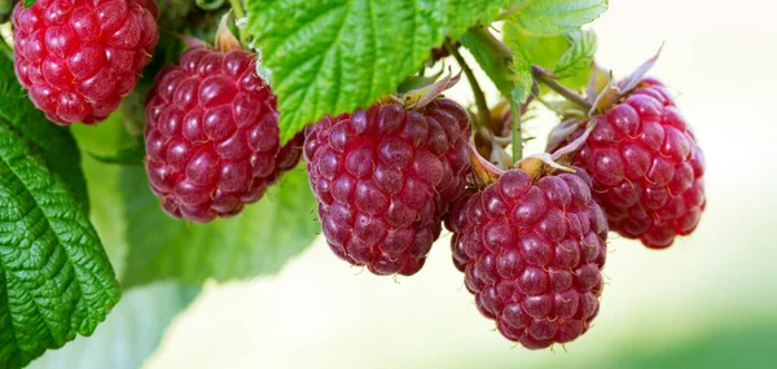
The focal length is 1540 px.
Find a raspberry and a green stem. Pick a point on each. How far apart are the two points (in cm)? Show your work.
Raspberry: pixel (532, 255), depth ≈ 19.1 cm
Green stem: pixel (474, 86), depth ≈ 20.4 cm
Gap in the image plane ≈ 2.3 cm
Depth gap = 20.4 - 19.1 = 1.3 cm
Distance = √(gap in the image plane² + depth gap²) = √(2.3² + 1.3²) = 2.6 cm
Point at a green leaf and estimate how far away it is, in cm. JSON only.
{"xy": [218, 237], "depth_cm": 25.2}
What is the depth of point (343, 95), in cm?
16.9
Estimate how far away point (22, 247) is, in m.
0.205
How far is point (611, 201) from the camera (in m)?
0.205
